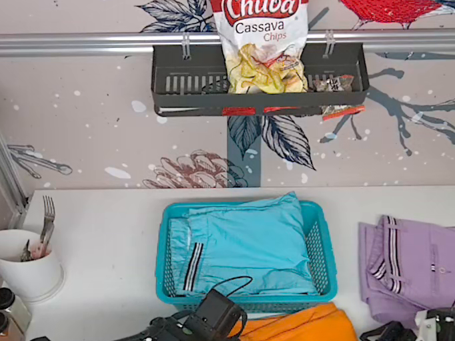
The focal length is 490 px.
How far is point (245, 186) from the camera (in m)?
1.27
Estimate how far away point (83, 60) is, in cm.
101.3
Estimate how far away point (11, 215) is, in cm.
126.9
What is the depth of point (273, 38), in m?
0.85
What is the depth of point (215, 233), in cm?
104.6
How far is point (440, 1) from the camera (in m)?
0.93
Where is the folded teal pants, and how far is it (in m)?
(257, 246), 1.031 m
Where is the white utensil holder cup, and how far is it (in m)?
(40, 279), 0.990 m
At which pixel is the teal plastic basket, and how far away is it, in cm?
(321, 255), 99.4 cm
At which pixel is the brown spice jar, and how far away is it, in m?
(5, 336), 0.915 m
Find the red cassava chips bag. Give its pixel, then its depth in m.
(259, 5), 0.815 m
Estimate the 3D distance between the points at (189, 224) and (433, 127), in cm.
63.2
